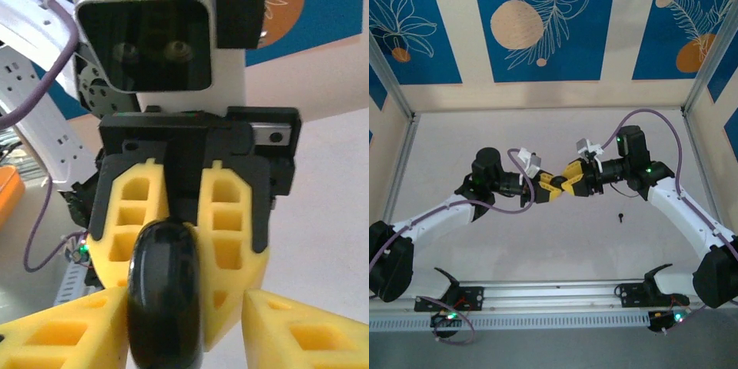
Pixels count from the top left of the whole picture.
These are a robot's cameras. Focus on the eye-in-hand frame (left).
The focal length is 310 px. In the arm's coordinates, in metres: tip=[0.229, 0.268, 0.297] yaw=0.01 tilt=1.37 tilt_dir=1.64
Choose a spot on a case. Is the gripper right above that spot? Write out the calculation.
Case: at (165, 301)
Spot straight below the gripper: (187, 302)
Offset right in the picture ≈ -0.001 m
Offset up in the picture ≈ -0.009 m
Picture right, in the arm's axes = (cos(yaw), sin(yaw)) = (cos(0.01), sin(0.01)) = (1.000, 0.010)
Picture up, in the arm's axes = (-sin(yaw), cos(yaw)) = (-0.010, 1.000)
Move = offset right * picture right + offset up * picture up = -0.001 * (1.000, 0.010) + (-0.009) * (-0.010, 1.000) = (-0.001, -0.009) m
Goal = tip + move = (0.229, 0.268) + (-0.001, -0.009) = (0.228, 0.259) m
Distance to move = sqrt((-0.001)^2 + (-0.009)^2) = 0.009 m
Lined up (within 0.02 m)? 0.009 < 0.02, so yes
